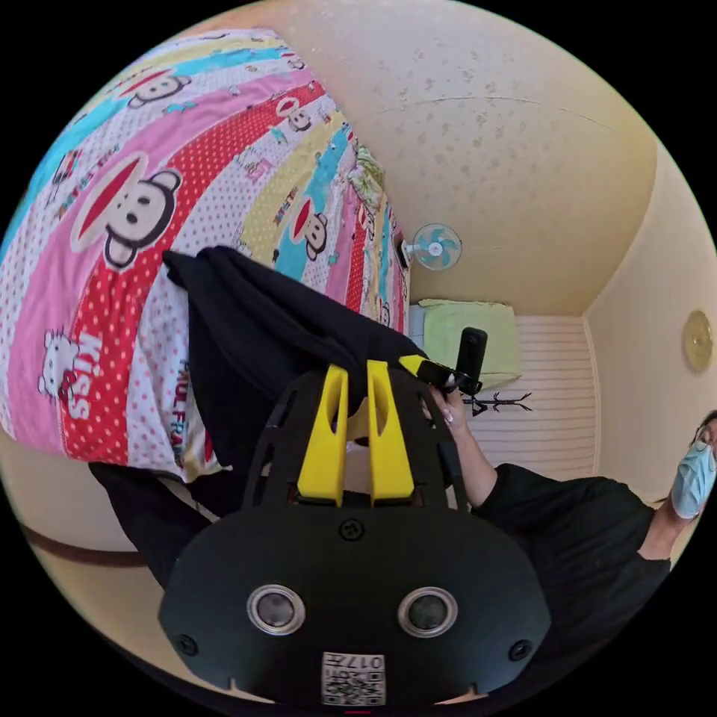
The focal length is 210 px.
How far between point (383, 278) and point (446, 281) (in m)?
1.209

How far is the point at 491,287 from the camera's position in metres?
1.919

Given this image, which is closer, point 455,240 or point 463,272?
point 455,240

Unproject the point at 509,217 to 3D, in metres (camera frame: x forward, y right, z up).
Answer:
(1.177, 1.158, 1.162)

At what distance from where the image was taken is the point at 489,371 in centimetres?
195.1

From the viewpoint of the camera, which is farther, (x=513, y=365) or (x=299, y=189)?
(x=513, y=365)

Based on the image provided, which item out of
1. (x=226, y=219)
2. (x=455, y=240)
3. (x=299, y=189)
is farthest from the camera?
(x=455, y=240)

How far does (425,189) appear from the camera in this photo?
1.175 m

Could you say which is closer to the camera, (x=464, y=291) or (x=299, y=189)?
(x=299, y=189)

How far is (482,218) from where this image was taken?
127.3 cm

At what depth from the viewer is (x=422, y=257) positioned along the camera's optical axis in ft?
4.844

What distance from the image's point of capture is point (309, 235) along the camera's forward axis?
57.8 cm

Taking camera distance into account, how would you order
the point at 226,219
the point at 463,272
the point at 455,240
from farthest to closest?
the point at 463,272 → the point at 455,240 → the point at 226,219

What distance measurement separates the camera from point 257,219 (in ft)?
1.303

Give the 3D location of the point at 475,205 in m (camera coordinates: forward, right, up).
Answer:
(1.187, 0.850, 1.211)

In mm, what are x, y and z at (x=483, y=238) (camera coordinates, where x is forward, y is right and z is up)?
(1439, 1029, 1078)

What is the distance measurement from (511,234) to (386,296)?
52.33 inches

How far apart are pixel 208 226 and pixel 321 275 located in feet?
1.293

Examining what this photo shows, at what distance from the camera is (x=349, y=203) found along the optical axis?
0.823 meters

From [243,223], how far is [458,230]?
1706mm

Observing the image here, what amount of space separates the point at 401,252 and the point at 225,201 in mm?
1402

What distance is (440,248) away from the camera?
1350mm

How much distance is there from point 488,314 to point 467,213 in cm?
114.9
